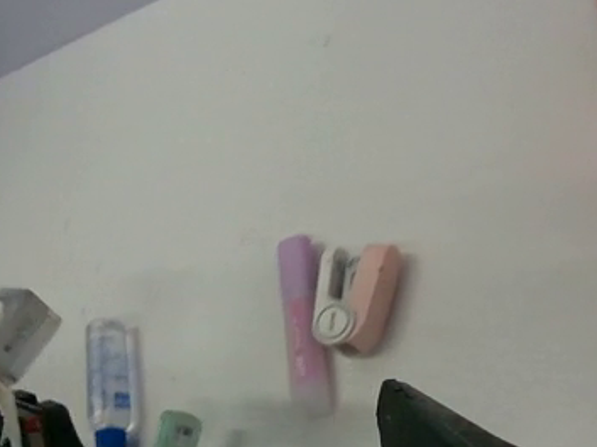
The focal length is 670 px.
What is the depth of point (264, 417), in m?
0.411
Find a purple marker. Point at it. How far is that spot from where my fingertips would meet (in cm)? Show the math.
Where the fingertips would meet: at (186, 395), depth ≈ 14.9 cm
Purple marker: at (300, 325), depth ≈ 40.2 cm
Forward = object depth - fingertip depth = 40.2 - 14.9 = 25.3 cm
Right of the fingertips ≈ 5.9 cm
Down from the fingertips ≈ -1.0 cm
Distance = √(forward² + right² + down²) = √(25.3² + 5.9² + (-1.0)²) = 26.0 cm
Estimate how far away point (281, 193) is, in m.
0.473
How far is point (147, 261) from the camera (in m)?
0.545
